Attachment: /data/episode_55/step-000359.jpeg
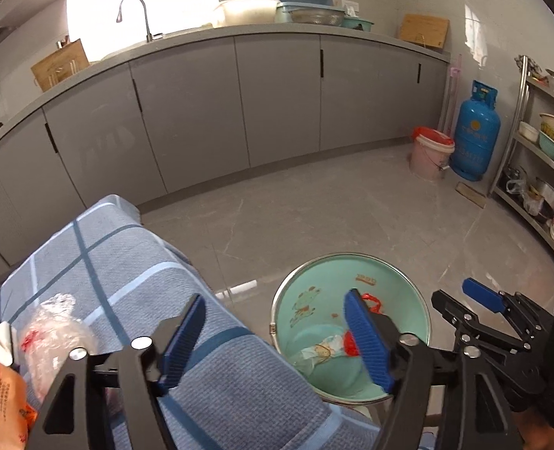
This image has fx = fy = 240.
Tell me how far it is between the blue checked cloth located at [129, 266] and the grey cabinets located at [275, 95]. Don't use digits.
thirty-nine inches
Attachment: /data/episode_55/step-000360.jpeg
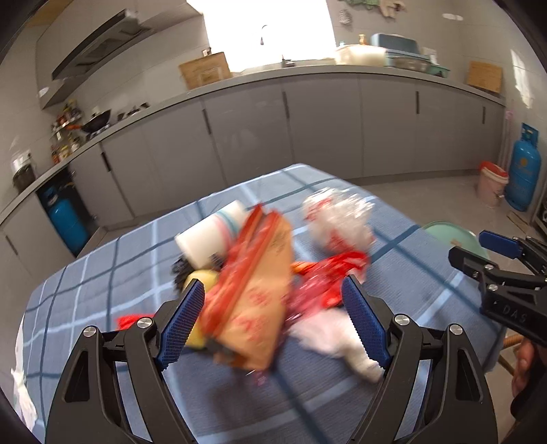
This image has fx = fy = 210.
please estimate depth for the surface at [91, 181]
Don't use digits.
forty-six inches
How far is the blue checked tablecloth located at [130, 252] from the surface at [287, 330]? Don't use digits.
thirteen inches
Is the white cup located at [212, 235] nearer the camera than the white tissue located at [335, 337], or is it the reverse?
the white tissue
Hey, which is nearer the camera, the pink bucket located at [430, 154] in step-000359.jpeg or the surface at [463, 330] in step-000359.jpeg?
the surface at [463, 330] in step-000359.jpeg
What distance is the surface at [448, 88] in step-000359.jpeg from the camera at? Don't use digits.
fifty inches
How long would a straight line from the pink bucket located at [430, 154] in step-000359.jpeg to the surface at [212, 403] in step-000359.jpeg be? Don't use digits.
fifty-five inches
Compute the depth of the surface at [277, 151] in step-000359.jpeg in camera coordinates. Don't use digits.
forty-six inches
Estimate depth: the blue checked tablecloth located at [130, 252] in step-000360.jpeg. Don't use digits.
fourteen inches
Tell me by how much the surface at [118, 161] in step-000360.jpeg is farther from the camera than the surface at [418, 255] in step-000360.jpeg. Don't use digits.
thirty-five inches
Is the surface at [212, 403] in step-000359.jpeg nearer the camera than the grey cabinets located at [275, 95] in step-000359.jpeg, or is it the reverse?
the surface at [212, 403] in step-000359.jpeg
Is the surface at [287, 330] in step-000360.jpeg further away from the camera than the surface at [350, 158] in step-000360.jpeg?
no
